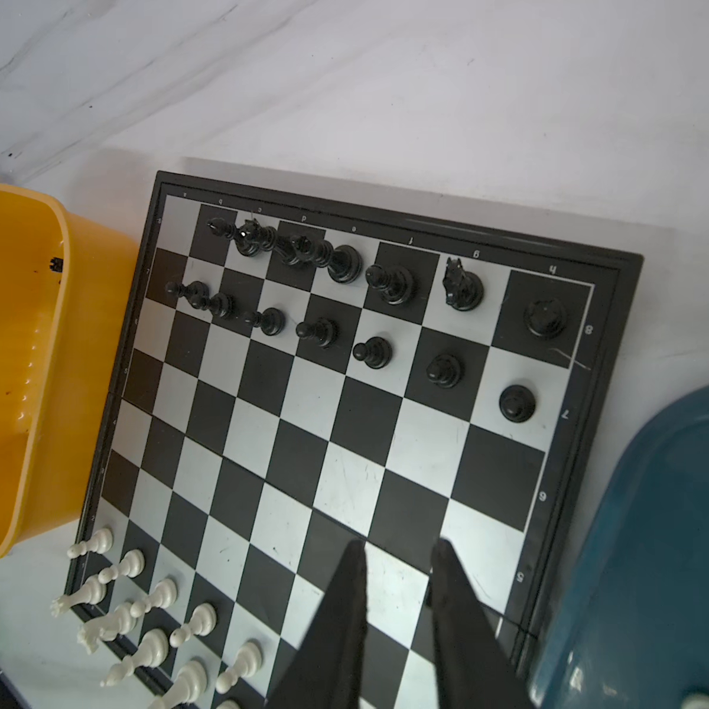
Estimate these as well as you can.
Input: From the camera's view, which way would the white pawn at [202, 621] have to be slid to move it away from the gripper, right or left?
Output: left
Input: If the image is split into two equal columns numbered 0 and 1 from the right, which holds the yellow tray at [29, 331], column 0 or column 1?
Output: column 1
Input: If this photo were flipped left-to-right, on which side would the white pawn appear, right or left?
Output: right
